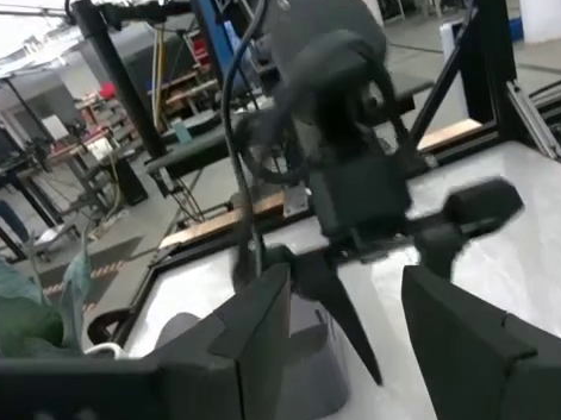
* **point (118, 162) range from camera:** 428.3 cm.
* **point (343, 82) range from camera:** 20.5 cm.
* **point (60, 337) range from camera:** 41.2 cm.
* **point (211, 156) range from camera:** 102.0 cm.
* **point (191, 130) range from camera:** 109.7 cm.
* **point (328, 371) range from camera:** 33.1 cm.
